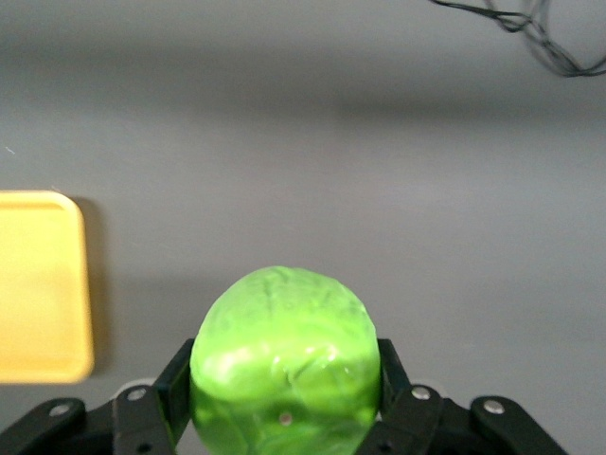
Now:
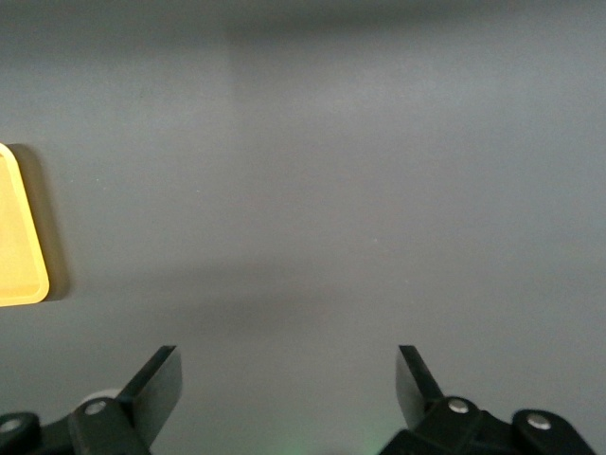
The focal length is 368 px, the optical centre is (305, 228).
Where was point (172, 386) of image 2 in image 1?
on the gripper
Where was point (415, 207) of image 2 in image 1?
[518, 314]
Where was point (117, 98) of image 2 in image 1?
[206, 160]
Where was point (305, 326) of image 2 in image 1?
hidden
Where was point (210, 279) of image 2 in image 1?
hidden
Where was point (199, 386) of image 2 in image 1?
out of view
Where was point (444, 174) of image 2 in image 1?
[553, 282]
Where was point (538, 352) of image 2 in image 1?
out of view
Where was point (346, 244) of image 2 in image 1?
[437, 346]
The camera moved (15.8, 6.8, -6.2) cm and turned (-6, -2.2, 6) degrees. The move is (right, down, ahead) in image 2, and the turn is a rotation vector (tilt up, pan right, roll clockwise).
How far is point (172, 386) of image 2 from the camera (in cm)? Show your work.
Match in image 1: it moves with the camera, so can't triangulate
Depth by eye ≈ 14.7 cm
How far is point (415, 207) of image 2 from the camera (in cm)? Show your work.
Match in image 1: (518, 314)
Lens distortion: small
Corrected for the turn = (518, 314) rotated by (6, 2.2, -6) degrees = (540, 252)
Shift in x = 540 - 415 = 125 px
Pixels from centre = 540 - 305 = 235 px
Depth = (focal length · move right - pixels from centre · move ahead) / shift = (368 · 15.8 - 235 · (-6.2)) / 125 = (5814.4 - (-1457)) / 125 = 7271.4 / 125 = 58.2 cm
